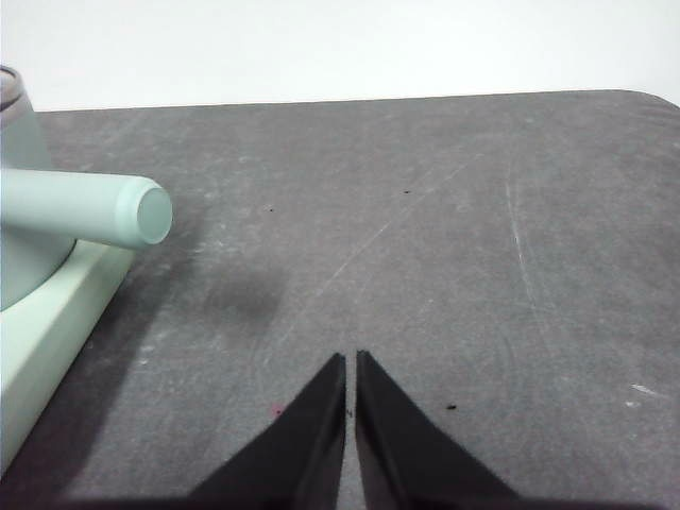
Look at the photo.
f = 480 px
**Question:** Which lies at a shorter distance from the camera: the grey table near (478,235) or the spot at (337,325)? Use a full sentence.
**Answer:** Of the grey table near (478,235) and the spot at (337,325), the lower depth value goes to the spot at (337,325).

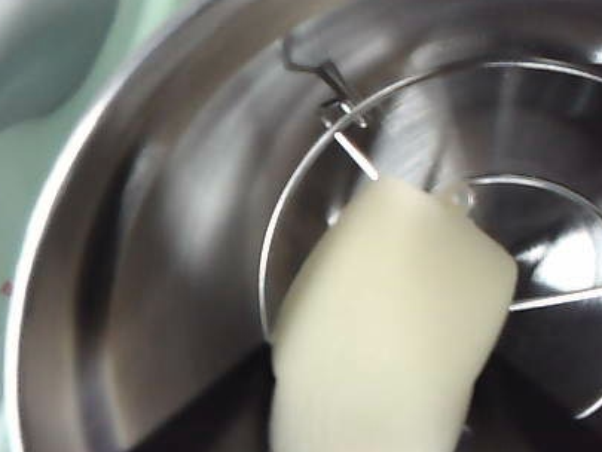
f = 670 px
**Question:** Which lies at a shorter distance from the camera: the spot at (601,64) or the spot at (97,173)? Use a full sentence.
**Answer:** Of the spot at (601,64) and the spot at (97,173), the lower depth value goes to the spot at (97,173).

